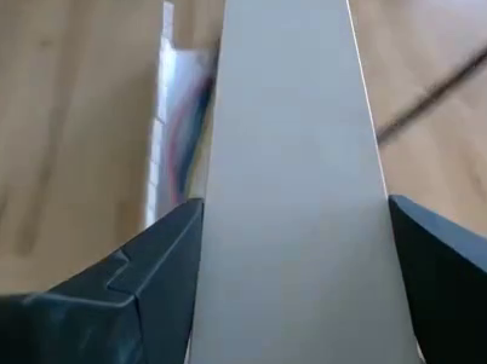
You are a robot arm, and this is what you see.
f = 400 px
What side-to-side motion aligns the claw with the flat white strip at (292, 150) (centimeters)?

0.2 centimetres left

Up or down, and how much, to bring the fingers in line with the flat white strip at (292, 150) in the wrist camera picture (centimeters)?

1.8 centimetres up

